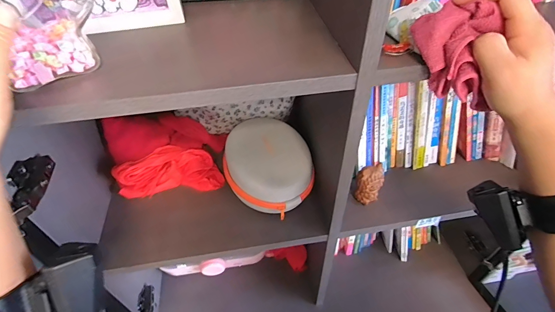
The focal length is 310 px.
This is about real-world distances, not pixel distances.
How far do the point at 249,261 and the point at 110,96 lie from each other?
0.573m

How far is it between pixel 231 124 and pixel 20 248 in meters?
0.416

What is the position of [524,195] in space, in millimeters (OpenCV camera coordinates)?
(243, 39, 304)

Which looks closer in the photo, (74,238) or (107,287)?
(74,238)

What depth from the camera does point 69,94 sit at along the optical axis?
30.6 centimetres

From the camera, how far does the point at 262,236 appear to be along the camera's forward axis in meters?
0.513

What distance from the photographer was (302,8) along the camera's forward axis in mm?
448

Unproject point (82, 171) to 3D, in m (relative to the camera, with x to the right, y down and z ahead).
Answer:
(-0.306, 0.024, 0.483)

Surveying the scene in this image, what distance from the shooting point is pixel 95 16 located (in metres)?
0.354

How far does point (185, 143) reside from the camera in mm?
577

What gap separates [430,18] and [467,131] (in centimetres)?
34.3

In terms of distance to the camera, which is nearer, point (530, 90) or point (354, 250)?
point (530, 90)

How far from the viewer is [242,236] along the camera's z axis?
50.8 cm

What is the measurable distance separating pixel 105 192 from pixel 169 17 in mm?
341

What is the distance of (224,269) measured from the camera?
74.8 centimetres

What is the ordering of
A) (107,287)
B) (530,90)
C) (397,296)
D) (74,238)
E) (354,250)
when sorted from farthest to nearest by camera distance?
(354,250) → (397,296) → (107,287) → (74,238) → (530,90)

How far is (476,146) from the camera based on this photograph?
0.586 metres

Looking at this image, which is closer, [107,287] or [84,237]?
[84,237]

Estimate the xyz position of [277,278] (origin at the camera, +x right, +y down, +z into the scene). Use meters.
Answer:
(0.001, 0.307, 0.775)

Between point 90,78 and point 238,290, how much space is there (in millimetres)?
604

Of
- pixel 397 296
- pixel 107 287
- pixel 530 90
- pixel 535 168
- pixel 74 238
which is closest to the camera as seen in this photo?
pixel 530 90

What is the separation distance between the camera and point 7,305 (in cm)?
20.0

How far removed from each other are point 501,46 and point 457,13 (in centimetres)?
4.9
